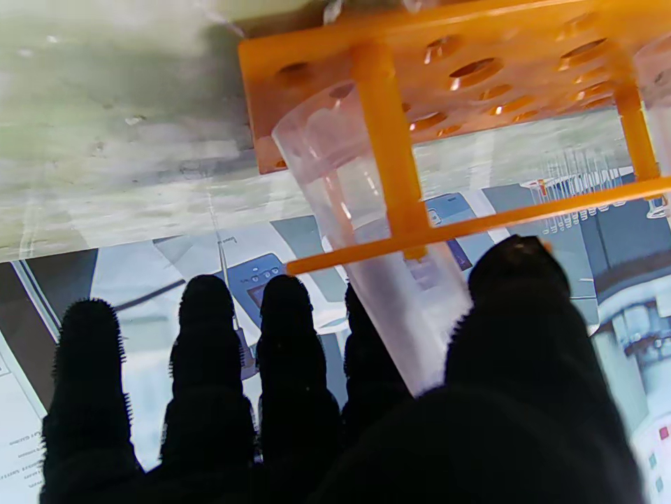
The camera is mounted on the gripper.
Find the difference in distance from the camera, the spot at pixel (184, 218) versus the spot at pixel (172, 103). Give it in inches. roughly 6.6 inches
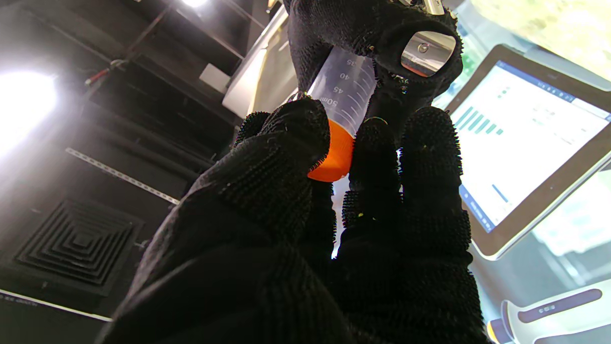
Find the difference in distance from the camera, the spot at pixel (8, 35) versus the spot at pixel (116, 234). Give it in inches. roughly 21.1 inches
